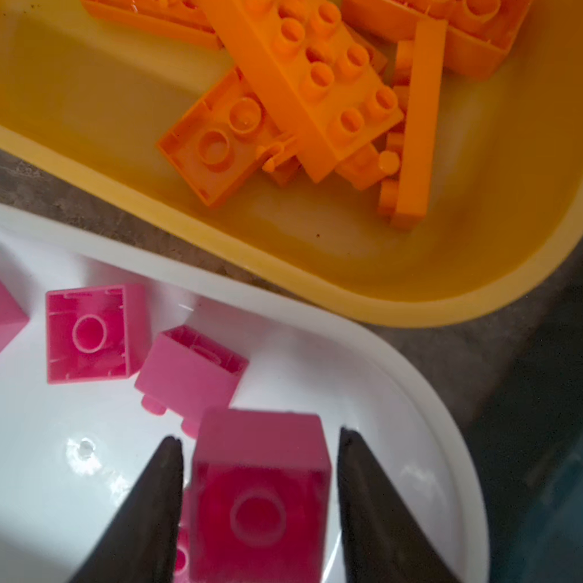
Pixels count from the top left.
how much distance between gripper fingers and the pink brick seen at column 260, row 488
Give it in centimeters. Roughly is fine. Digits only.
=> 2
